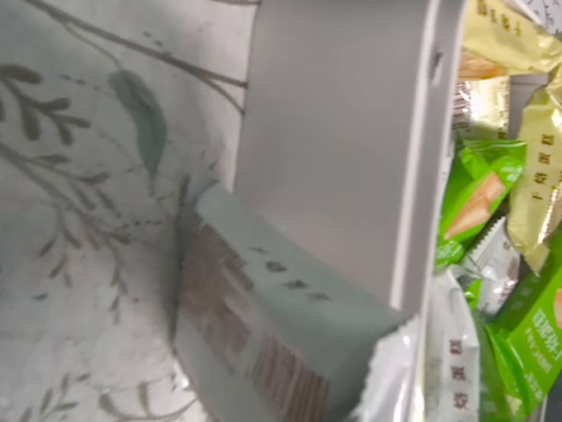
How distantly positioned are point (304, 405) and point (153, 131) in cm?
6.7

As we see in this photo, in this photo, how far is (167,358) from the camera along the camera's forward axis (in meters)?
0.146

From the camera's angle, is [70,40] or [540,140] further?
[540,140]

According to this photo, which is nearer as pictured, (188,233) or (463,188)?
(188,233)

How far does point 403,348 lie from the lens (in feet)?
0.327

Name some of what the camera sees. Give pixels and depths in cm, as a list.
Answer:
- white packet (267, 310): 10.8 cm

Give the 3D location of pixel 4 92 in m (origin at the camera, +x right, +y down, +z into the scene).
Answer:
(-0.049, -0.020, 0.102)

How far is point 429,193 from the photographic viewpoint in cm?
12.7

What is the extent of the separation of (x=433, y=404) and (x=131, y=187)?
11.5cm

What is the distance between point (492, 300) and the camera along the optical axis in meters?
0.244

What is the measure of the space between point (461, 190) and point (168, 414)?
0.124 metres

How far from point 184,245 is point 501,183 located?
0.442ft

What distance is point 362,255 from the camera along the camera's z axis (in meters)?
0.136

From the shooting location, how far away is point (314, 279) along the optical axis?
11.2cm

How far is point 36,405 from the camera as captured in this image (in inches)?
4.71

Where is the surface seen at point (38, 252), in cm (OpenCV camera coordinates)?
(-4.6, 0.7, 11.3)

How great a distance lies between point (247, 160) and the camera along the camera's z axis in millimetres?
154

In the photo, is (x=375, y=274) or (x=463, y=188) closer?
(x=375, y=274)
